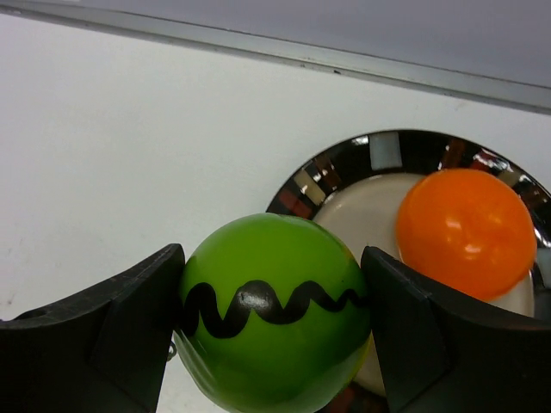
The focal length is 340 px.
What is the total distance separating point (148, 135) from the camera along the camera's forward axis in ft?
1.04

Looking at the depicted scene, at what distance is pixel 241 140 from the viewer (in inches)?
11.92

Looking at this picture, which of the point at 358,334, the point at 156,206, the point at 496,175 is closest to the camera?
the point at 358,334

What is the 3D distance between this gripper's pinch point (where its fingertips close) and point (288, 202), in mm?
108

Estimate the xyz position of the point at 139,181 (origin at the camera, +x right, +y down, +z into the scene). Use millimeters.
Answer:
(-118, -21, 301)

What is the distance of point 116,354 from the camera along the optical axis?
0.08m

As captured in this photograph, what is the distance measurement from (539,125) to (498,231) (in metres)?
0.15

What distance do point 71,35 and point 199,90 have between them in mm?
181

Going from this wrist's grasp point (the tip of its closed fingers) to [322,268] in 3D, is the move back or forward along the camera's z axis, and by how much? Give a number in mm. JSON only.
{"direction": "back", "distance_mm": 38}

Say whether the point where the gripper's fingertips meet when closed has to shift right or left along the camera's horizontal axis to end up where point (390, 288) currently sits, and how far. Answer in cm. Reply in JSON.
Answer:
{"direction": "right", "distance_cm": 3.7}

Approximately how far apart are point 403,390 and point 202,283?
6.8cm

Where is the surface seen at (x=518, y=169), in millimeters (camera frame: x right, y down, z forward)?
(176, -25, 239)

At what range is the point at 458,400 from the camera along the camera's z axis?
6.9cm

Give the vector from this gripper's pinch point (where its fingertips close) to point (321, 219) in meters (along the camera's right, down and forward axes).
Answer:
(0.037, -0.010, 0.108)

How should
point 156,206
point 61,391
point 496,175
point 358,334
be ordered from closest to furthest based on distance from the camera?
point 61,391 → point 358,334 → point 496,175 → point 156,206

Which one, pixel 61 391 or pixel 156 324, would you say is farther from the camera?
pixel 156 324

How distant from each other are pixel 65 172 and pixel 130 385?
0.28 meters

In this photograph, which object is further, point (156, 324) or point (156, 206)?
point (156, 206)

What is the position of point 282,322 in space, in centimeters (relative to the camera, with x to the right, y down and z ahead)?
(0.3, 3.5, 10.0)

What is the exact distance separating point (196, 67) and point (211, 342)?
11.91 inches

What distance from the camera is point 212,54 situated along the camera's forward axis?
1.126ft

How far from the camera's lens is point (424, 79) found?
11.97 inches

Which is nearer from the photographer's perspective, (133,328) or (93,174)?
(133,328)

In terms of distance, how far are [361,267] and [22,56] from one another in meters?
0.44

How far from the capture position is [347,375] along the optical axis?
11.5 centimetres

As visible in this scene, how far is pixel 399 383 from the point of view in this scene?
98mm

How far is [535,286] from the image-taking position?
0.22m
